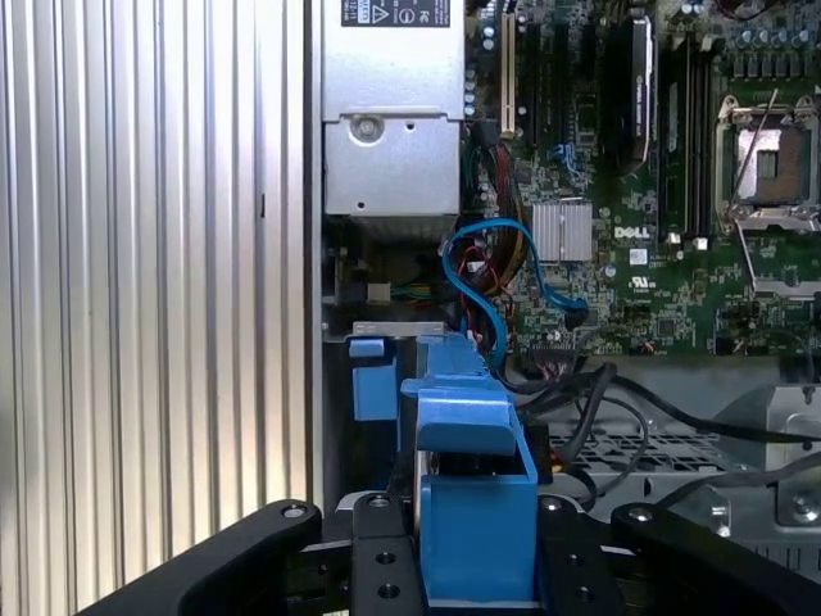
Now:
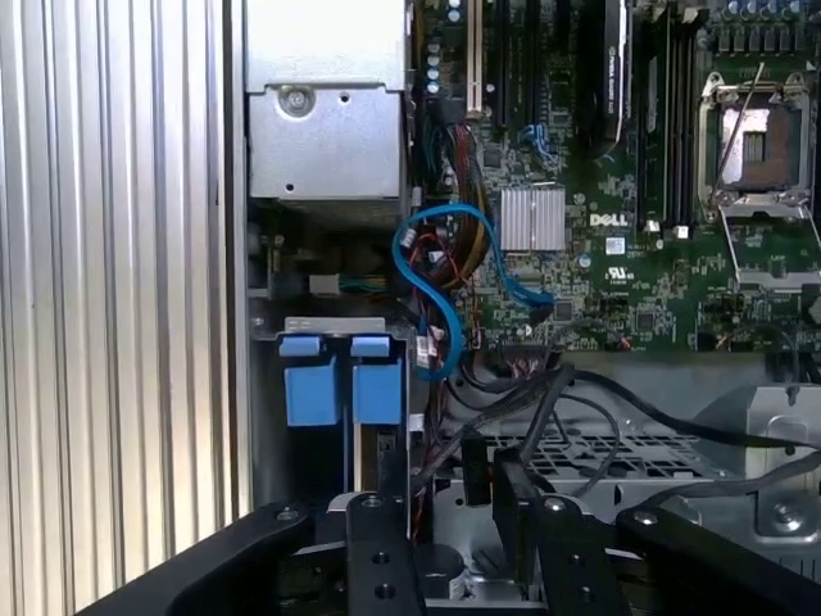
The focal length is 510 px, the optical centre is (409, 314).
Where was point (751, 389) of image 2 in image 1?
[769, 389]
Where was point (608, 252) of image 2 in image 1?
[632, 262]
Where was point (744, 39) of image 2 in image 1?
[757, 65]
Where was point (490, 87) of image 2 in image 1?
[522, 110]
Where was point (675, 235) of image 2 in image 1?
[695, 246]
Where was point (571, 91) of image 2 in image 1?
[596, 113]
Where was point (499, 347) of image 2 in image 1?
[530, 351]
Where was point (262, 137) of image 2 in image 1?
[336, 161]
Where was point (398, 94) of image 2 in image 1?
[458, 123]
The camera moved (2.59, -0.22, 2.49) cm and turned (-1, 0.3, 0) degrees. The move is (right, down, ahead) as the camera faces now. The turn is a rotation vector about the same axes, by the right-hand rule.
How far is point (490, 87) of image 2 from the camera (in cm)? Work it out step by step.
Match in image 1: (522, 110)
Lens distortion: small
With the camera's turn undone = (522, 110) rotated by (1, -0.3, 0) degrees = (520, 100)
Shift in x = 520 - 490 = 30 px
Pixels from centre = 520 - 409 = 111 px
Depth = (focal length × move right - pixels from centre × move ahead) / shift = (510 × 2.59 - 111 × 2.49) / 30 = (1320.9 - 276.39) / 30 = 1044.51 / 30 = 34.8 cm
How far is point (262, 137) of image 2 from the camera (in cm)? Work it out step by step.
Match in image 1: (336, 161)
Lens distortion: small
With the camera's turn undone = (336, 161) rotated by (1, -0.3, 0) degrees = (333, 151)
Shift in x = 333 - 262 = 71 px
Pixels from centre = 333 - 409 = -76 px
Depth = (focal length × move right - pixels from centre × move ahead) / shift = (510 × 2.59 - (-76) × 2.49) / 71 = (1320.9 - (-189.24)) / 71 = 1510.14 / 71 = 21.3 cm
